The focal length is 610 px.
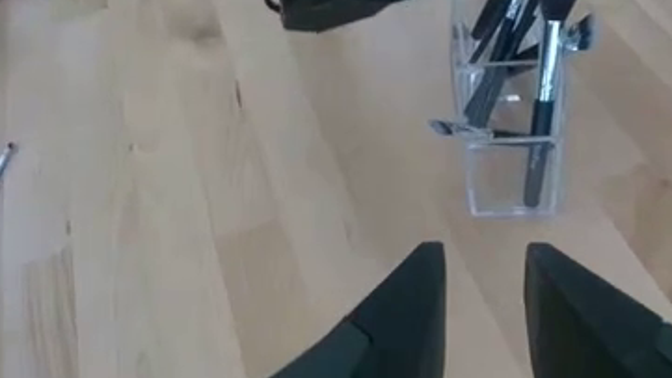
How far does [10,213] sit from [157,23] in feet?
0.690

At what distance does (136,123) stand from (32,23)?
0.686 feet

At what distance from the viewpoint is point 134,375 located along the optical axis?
0.381 meters

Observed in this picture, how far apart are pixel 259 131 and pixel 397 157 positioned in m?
0.113

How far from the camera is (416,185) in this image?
40.7 cm

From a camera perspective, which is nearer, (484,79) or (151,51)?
(484,79)

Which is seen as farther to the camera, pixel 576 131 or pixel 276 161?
pixel 276 161

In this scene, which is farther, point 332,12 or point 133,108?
point 133,108

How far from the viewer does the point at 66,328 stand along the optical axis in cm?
41.6

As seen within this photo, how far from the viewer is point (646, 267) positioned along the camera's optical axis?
1.056ft

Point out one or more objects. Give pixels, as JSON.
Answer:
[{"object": "clear holder", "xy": [510, 103]}]

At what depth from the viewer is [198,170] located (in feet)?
1.533

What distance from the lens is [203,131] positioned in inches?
19.28

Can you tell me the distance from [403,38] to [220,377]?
29.1 cm

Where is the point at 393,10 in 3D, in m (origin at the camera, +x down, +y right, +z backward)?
(-0.153, 0.050, -0.518)

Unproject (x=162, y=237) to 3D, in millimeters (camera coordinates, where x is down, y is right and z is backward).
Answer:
(33, -115, -438)

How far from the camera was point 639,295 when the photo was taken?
0.314 metres

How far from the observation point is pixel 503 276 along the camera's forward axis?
13.63 inches
